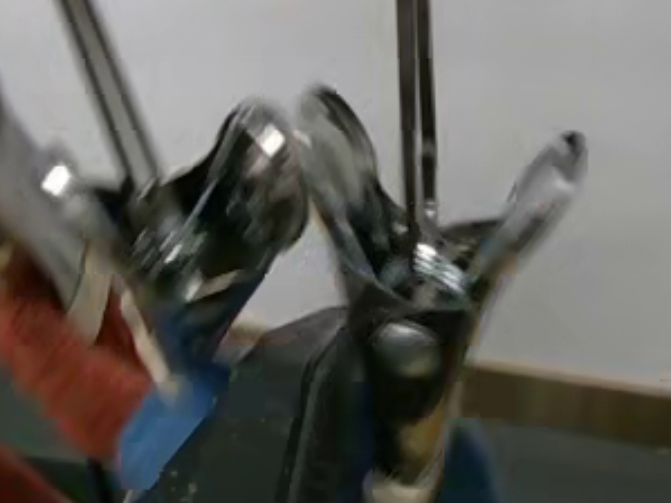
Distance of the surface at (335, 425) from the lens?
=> About 82 mm.
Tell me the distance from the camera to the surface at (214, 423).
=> About 78 mm.
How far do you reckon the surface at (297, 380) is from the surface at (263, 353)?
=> About 8 mm.
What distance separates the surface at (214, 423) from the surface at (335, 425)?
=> About 11 mm.
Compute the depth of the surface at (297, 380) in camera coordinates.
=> About 81 mm.
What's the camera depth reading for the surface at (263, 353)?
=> About 88 mm.
